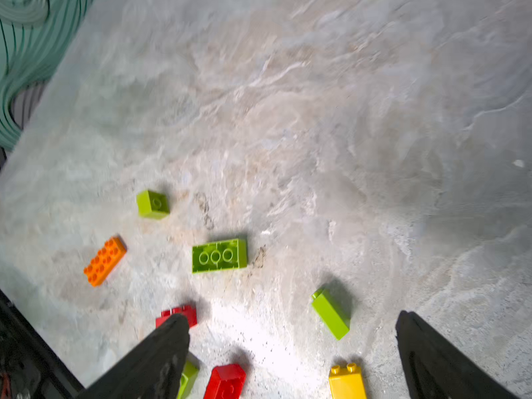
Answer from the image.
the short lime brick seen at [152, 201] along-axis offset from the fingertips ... 20.8cm
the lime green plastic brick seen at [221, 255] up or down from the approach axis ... down
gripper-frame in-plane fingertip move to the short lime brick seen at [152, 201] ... left by 18.9cm / down by 5.4cm
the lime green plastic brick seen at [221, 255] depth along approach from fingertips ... 14.7cm
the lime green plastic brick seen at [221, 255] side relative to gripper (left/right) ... left
